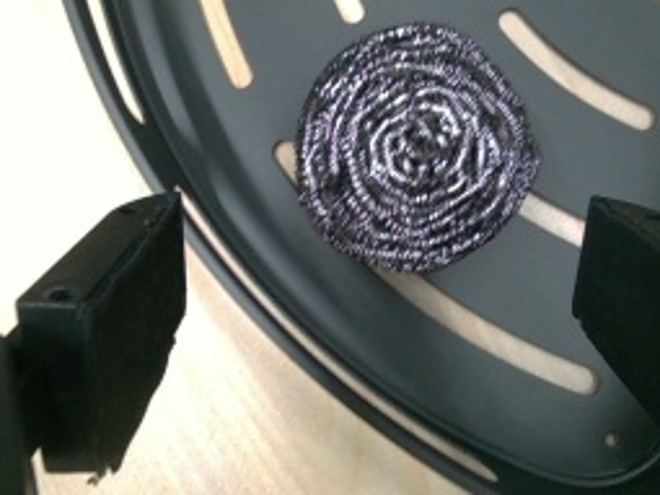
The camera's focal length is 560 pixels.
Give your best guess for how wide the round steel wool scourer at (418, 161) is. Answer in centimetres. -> I'd estimate 5.8 centimetres.
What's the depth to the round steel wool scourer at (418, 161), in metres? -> I'd say 0.132 metres.
